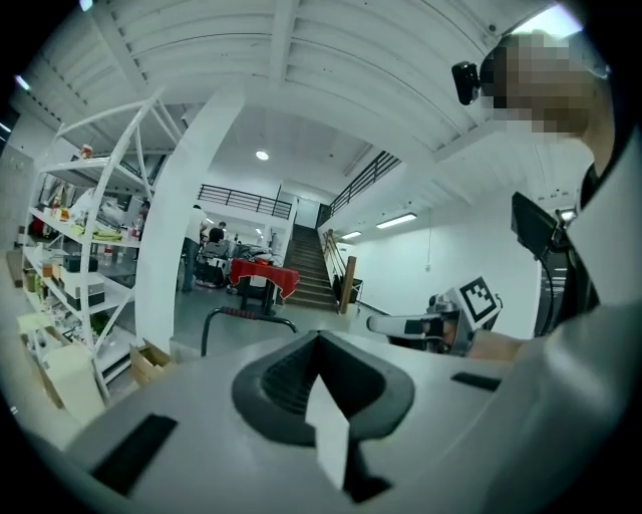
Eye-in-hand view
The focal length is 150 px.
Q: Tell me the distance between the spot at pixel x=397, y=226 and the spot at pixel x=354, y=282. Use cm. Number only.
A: 192
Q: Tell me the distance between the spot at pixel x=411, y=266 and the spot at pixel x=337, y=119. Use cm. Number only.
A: 312
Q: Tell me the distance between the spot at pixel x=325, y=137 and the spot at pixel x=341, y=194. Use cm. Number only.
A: 231
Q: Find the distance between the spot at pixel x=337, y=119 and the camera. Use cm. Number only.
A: 124
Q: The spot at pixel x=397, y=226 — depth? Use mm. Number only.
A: 3758
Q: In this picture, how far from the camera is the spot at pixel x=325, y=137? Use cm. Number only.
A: 480
